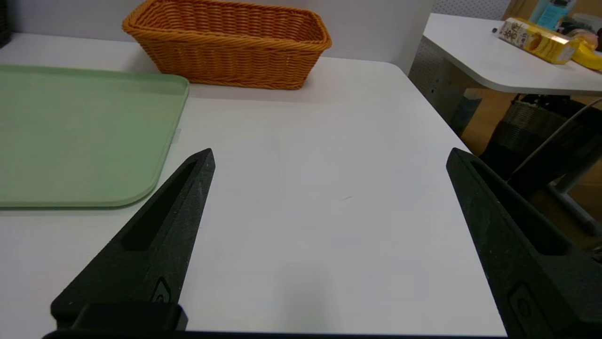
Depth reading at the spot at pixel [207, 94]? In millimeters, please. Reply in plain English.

Approximately 462 millimeters.

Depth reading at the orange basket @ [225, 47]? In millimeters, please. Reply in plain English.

Approximately 424 millimeters.

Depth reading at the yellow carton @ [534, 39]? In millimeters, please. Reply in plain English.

Approximately 877 millimeters.

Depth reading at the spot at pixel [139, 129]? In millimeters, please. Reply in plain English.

Approximately 371 millimeters.

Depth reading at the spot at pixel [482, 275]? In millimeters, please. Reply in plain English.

Approximately 274 millimeters.

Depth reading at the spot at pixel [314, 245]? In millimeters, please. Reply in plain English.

Approximately 277 millimeters.

